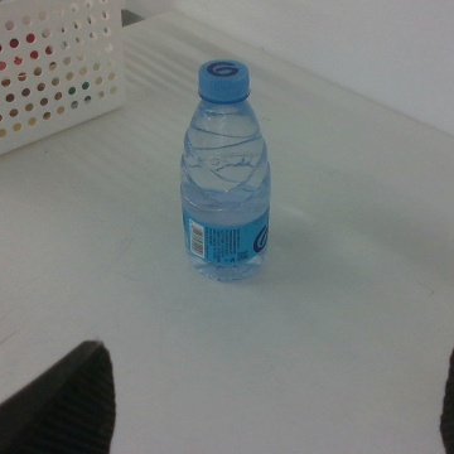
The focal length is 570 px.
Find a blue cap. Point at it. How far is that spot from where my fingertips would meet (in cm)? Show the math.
Where the fingertips would meet: at (284, 377), depth ≈ 11.9 cm
Blue cap: at (222, 73), depth ≈ 34.3 cm
Forward = object depth - fingertip depth = 34.3 - 11.9 = 22.4 cm
Right of the fingertips ≈ -2.4 cm
Down from the fingertips ≈ -12.3 cm
Straight-line distance = sqrt(forward^2 + right^2 + down^2) = sqrt(22.4^2 + (-2.4)^2 + (-12.3)^2) = 25.7 cm
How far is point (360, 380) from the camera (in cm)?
38.6
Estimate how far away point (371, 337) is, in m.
0.41
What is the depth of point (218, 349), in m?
0.40
